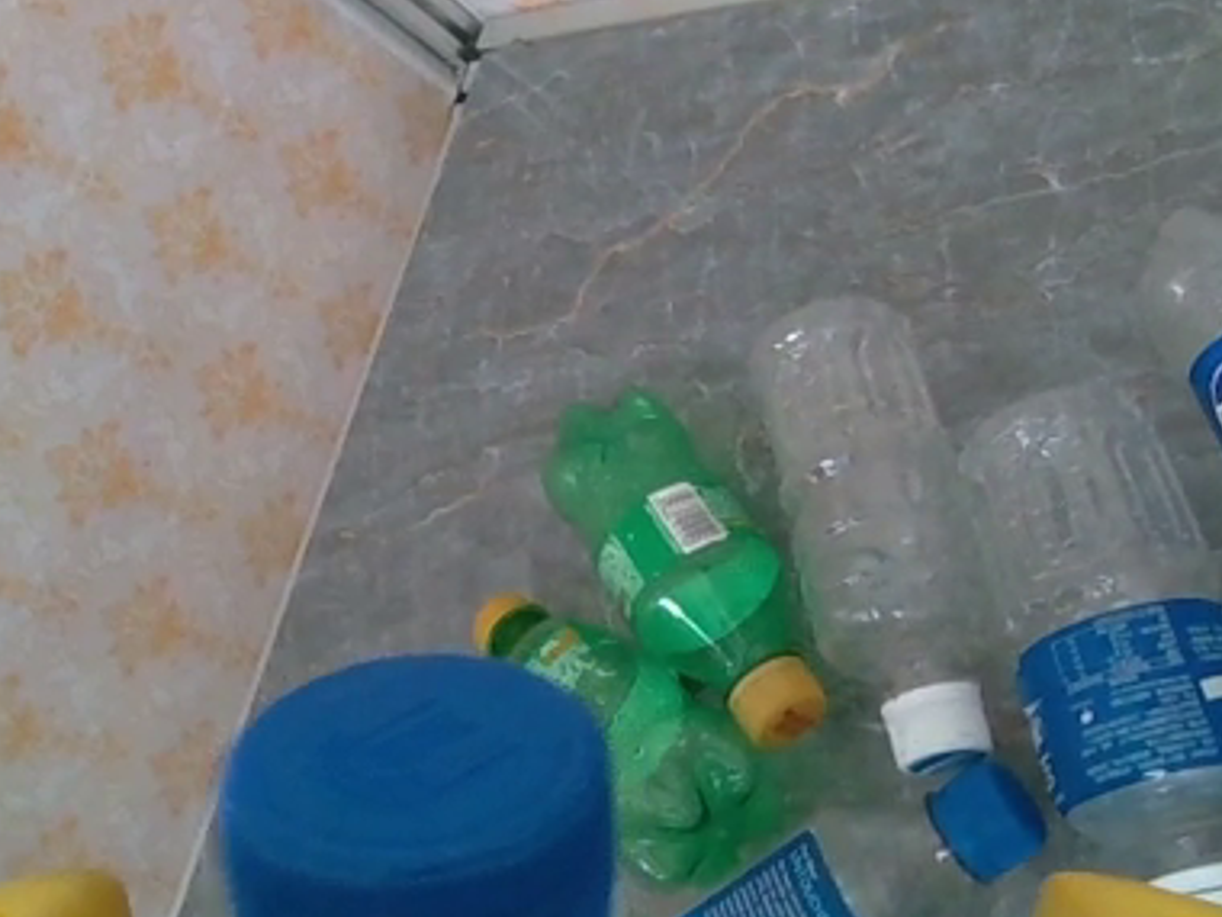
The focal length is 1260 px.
**Question:** Which side of the blue-labelled bottle at (1156, 719), left or right in the camera view, faces away from the green bottle at (705, 590)?
**Answer:** right

**Question:** If this photo were rotated 90 degrees clockwise, would the blue-labelled bottle at (1156, 719) end up below or above the green bottle at (705, 590)?
**Answer:** below

